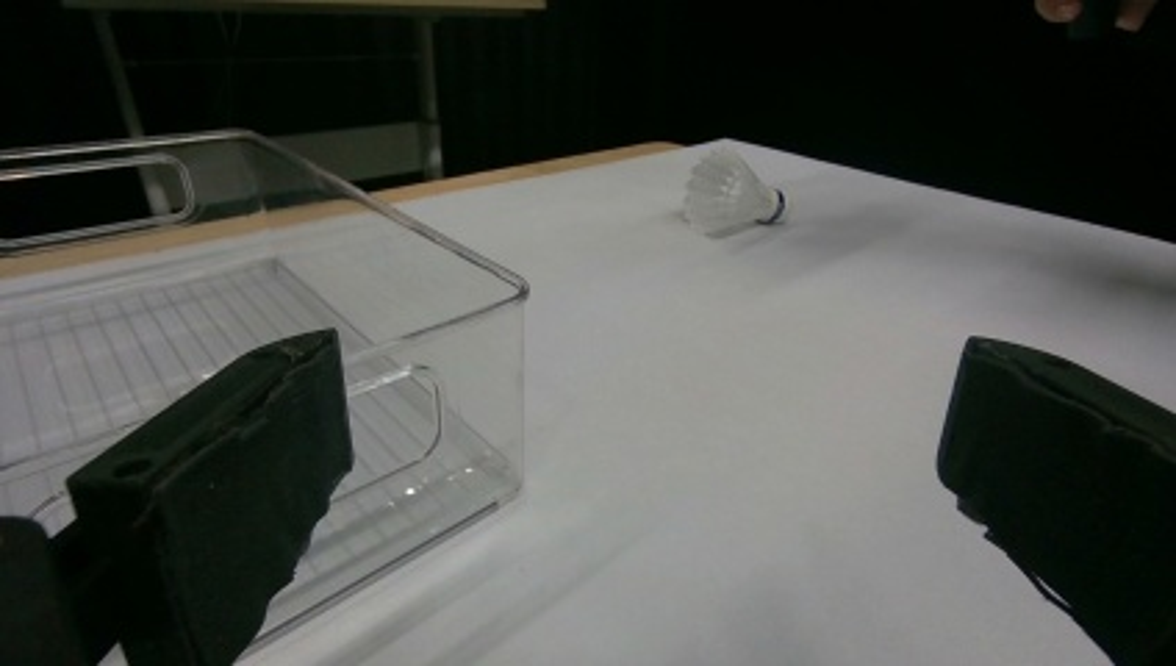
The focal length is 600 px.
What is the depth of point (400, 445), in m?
0.200
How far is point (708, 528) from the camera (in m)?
0.201
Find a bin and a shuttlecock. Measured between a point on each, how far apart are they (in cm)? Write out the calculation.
Bin: at (278, 303), depth ≈ 31.8 cm
Shuttlecock: at (728, 195), depth ≈ 44.5 cm
Difference in the image plane ≈ 28.1 cm
Depth difference = 44.5 − 31.8 = 12.7 cm
Straight-line distance = √(difference in the image plane² + depth difference²) = √(28.1² + 12.7²) = 30.8 cm
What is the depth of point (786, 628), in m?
0.171
